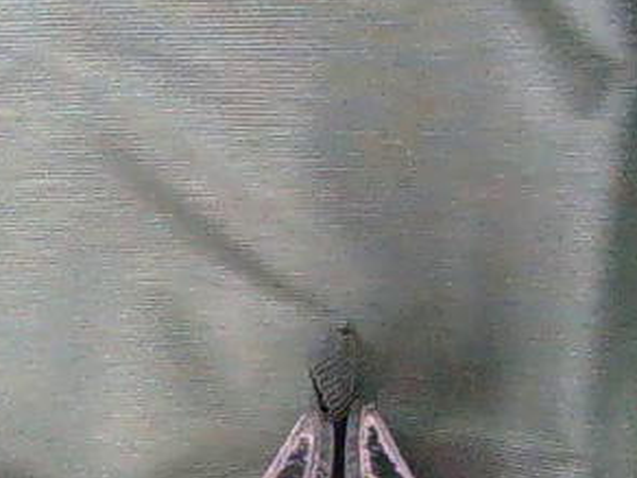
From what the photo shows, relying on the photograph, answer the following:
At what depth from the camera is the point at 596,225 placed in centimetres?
14.0

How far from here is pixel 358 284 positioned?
0.485ft

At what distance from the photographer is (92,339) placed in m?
0.15

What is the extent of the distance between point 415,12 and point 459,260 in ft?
0.13

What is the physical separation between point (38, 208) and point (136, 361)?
3.2 cm

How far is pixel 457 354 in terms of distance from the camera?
14.9 cm

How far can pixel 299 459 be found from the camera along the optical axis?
4.58 inches

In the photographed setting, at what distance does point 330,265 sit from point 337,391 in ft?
0.07

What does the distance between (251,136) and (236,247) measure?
0.02m

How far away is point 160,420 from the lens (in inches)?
6.17

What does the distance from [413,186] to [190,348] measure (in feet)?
0.16

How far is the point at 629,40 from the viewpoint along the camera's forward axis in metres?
0.14

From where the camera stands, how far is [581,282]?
0.14 m

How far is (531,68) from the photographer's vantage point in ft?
0.45

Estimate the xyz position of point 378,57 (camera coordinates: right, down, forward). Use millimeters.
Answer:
(10, -29, 139)

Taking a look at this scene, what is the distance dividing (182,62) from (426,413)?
0.07 m

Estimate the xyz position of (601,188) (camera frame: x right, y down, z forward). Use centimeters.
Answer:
(4.6, -0.8, 13.9)

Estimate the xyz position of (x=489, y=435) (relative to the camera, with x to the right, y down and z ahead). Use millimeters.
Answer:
(31, 35, 149)
